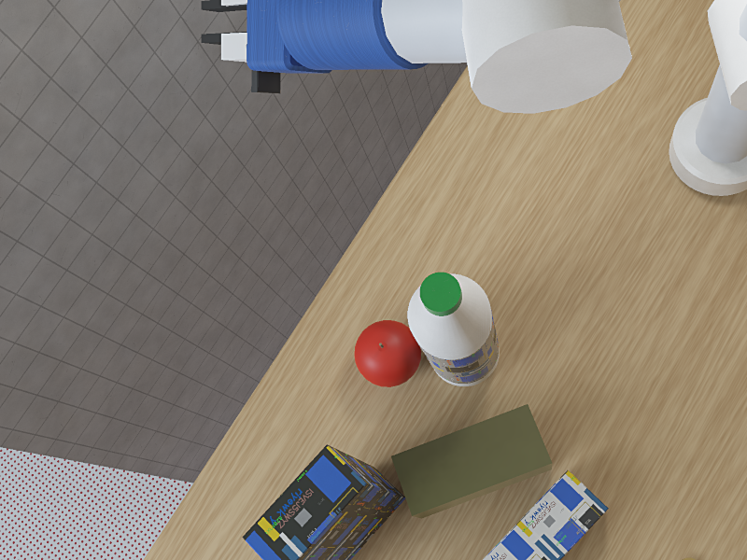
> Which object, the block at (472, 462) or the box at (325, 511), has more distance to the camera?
block
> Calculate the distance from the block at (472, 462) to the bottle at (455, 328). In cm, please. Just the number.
13.9
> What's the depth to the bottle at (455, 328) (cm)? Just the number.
65.0
